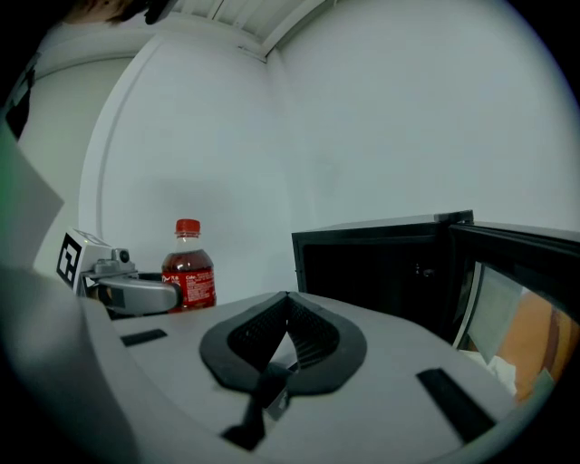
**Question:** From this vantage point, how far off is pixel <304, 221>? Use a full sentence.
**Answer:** The depth of pixel <304, 221> is 77 centimeters.

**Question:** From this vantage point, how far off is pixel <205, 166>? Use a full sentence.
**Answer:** The depth of pixel <205, 166> is 52 centimeters.

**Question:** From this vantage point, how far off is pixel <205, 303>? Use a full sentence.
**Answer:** The depth of pixel <205, 303> is 12 centimeters.

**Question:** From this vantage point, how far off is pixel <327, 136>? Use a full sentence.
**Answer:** The depth of pixel <327, 136> is 62 centimeters.

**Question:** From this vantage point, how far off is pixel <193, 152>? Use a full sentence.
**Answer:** The depth of pixel <193, 152> is 49 centimeters.

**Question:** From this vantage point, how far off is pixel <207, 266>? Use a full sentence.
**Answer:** The depth of pixel <207, 266> is 14 centimeters.

